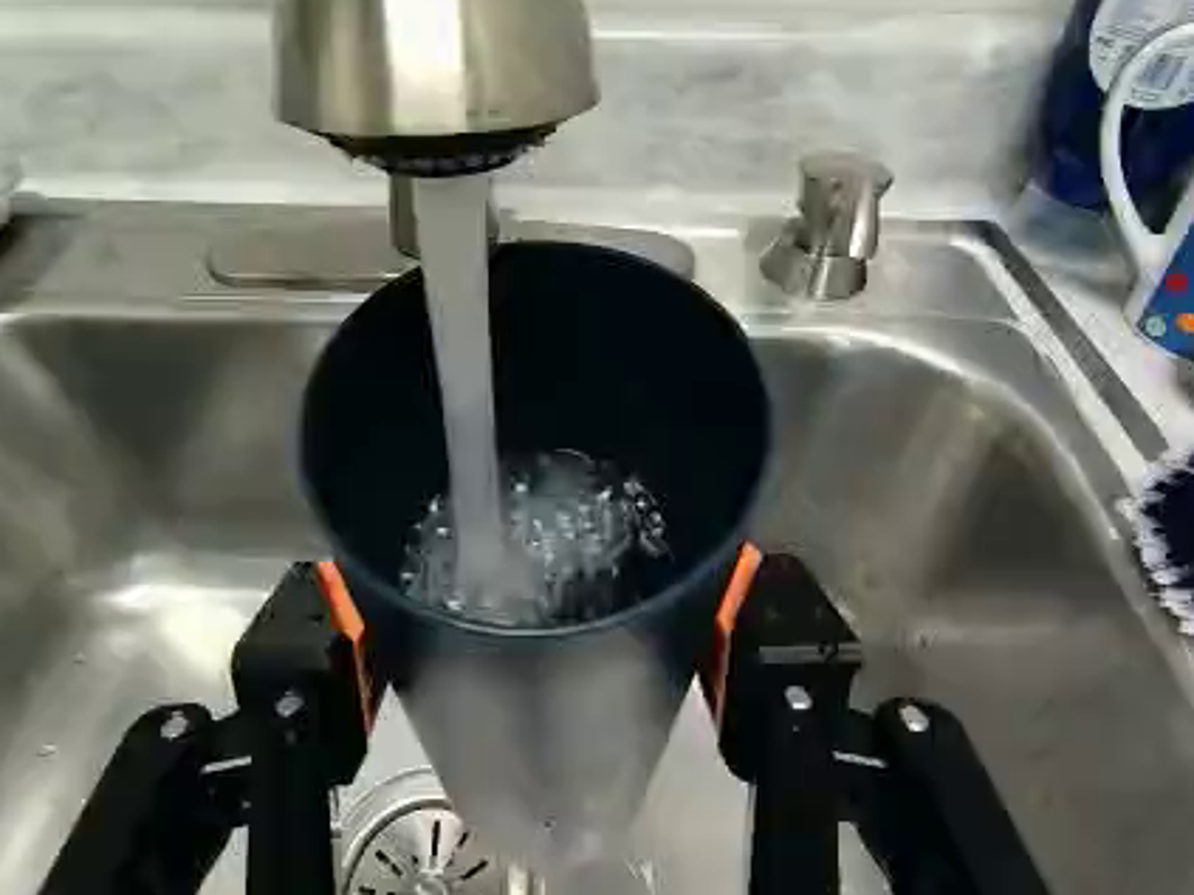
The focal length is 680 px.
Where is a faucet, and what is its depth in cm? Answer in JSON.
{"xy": [822, 252], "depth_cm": 33.9}
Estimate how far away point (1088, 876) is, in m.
0.240
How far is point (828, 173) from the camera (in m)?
0.319
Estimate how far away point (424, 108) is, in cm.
9.5
